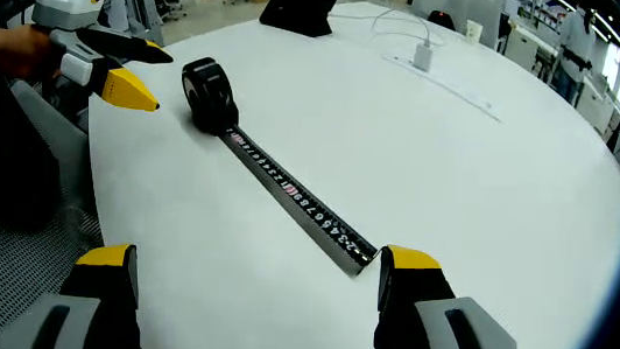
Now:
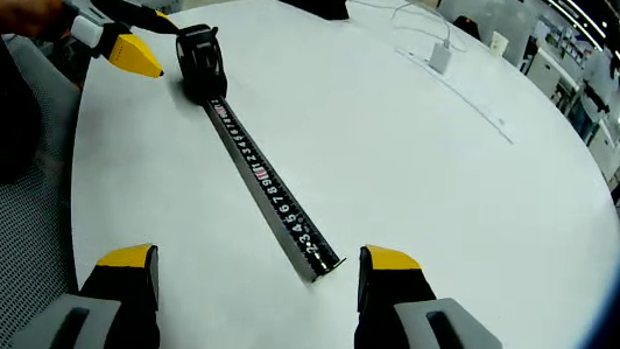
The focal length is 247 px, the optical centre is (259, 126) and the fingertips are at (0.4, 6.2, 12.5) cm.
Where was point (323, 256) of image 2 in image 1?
[363, 250]
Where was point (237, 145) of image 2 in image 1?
[262, 168]
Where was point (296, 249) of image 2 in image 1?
[337, 247]
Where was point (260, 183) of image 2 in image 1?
[293, 199]
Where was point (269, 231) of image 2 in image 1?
[307, 240]
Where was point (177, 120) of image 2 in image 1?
[197, 154]
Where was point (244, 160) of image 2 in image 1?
[273, 181]
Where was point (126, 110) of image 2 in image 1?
[142, 149]
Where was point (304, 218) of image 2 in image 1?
[339, 221]
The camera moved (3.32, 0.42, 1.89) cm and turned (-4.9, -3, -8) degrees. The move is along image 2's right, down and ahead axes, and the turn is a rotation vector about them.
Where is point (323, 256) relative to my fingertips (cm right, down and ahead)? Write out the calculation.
Same point in image 1: (363, 250)
Lens distortion: too large to triangulate
Depth by eye ≈ 15.6 cm
Right of the camera ≈ 4.6 cm
Down from the camera ≈ 9.4 cm
Offset = (right, down, depth) - fingertips = (4.6, 9.4, 15.6) - (0.4, 6.2, 12.5) = (4.2, 3.2, 3.1) cm
If I closed now, would that point be between the fingertips? no
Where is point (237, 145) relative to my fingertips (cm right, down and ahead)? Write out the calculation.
Same point in image 1: (262, 168)
Lens distortion: small
With the camera's turn undone = (262, 168) rotated by (4.9, 3, 8) degrees = (270, 148)
Parallax in x = 270 - 237 = 33 px
Pixels from centre = 270 - 259 = 11 px
Depth = (focal length · move right - pixels from centre · move ahead) / parallax = (247 · 3.32 - 11 · 1.89) / 33 = (820.04 - 20.79) / 33 = 799.25 / 33 = 24.2 cm
Right of the camera = (x - centre x) · depth / focal length = (237 - 259) · 24.2 / 247 = -2.2 cm
Down from the camera = (y - centre y) · depth / focal length = (145 - 126) · 24.2 / 247 = 1.9 cm
Offset = (right, down, depth) - fingertips = (-2.2, 1.9, 24.2) - (0.4, 6.2, 12.5) = (-2.6, -4.3, 11.7) cm
If I closed now, would that point be between the fingertips? no
